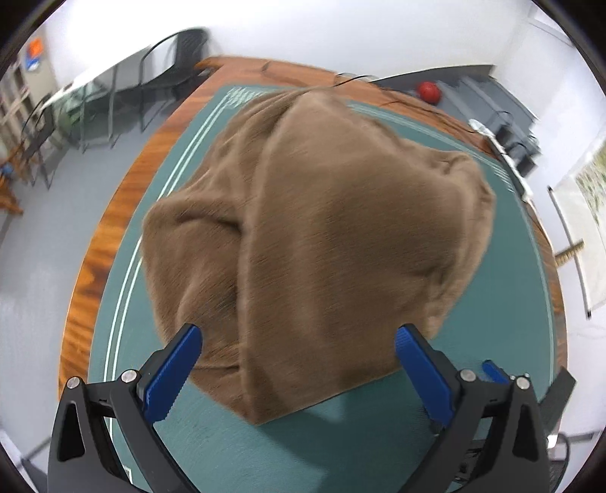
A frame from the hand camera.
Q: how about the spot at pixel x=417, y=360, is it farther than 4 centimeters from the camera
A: Yes.
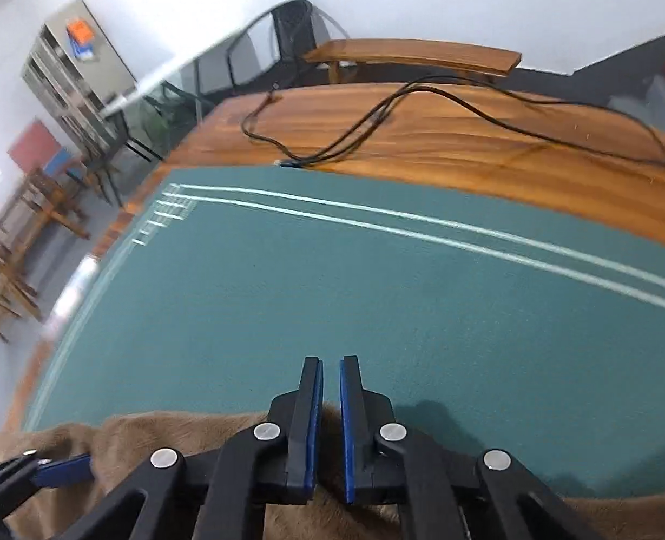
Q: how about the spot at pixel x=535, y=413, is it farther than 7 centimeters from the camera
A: Yes.
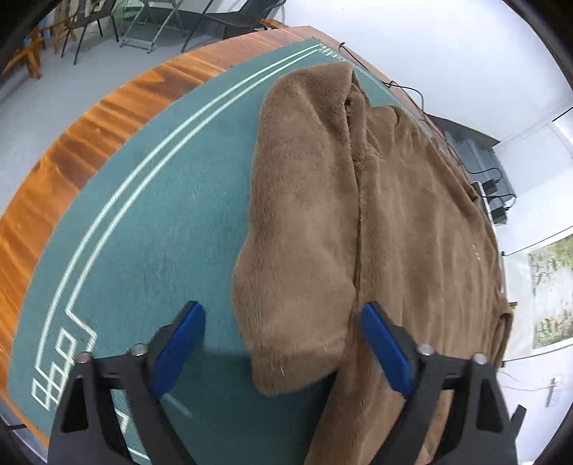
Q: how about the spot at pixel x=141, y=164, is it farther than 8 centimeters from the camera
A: Yes.
